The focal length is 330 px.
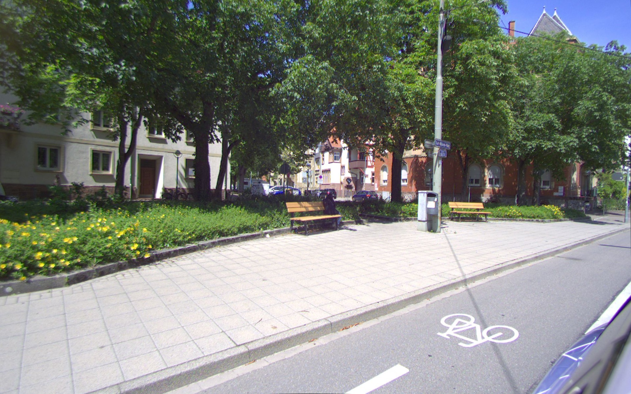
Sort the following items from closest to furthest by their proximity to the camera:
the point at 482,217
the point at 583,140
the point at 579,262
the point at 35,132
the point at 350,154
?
the point at 579,262 < the point at 482,217 < the point at 583,140 < the point at 35,132 < the point at 350,154

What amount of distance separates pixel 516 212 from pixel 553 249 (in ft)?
28.9

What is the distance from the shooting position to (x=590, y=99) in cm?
1695

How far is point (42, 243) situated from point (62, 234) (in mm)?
333

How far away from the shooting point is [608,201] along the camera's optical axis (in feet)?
106

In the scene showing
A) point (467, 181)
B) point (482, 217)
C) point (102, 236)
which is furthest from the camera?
point (467, 181)

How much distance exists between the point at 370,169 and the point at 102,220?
51.8 m

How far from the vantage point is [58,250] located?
426cm

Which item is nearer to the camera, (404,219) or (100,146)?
(404,219)

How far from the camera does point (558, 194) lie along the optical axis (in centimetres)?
3327

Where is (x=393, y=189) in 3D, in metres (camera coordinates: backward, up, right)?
(-19.99, 0.22, 5.07)

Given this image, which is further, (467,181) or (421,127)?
(467,181)

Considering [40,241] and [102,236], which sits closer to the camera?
[40,241]

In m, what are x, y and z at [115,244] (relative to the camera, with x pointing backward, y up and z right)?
(-4.93, -0.74, -2.96)

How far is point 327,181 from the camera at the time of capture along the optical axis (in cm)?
6340

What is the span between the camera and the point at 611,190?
33752 mm

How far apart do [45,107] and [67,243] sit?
59.0 ft

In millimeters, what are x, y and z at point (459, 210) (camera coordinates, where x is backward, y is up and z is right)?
(-14514, -725, 6582)

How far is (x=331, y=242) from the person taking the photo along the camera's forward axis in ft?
25.6

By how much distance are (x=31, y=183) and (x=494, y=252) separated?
980 inches

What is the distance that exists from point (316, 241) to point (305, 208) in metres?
1.68

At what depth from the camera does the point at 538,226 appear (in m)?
13.8

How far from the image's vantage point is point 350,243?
25.5ft
